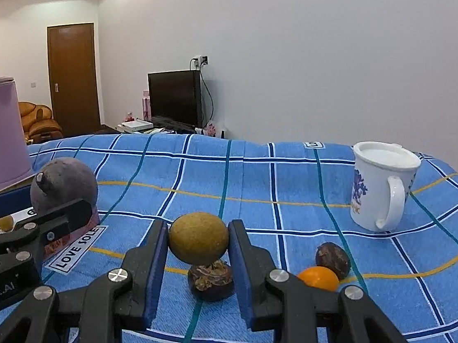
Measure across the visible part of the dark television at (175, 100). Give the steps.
Physical span ≈ 42.7 cm
Opposite edges: (173, 71), (177, 121)
Apparent span = √((177 - 173)² + (121 - 71)²) = 50 px
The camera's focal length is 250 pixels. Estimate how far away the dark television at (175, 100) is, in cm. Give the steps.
Depth = focal length × physical span / apparent span = 250 × 42.7 / 50 = 213.5 cm
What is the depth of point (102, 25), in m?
3.62
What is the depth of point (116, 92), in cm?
353.5
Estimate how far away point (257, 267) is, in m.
0.08
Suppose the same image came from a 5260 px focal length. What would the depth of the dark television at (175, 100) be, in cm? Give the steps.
Depth = focal length × physical span / apparent span = 5260 × 42.7 / 50 = 4492.0 cm
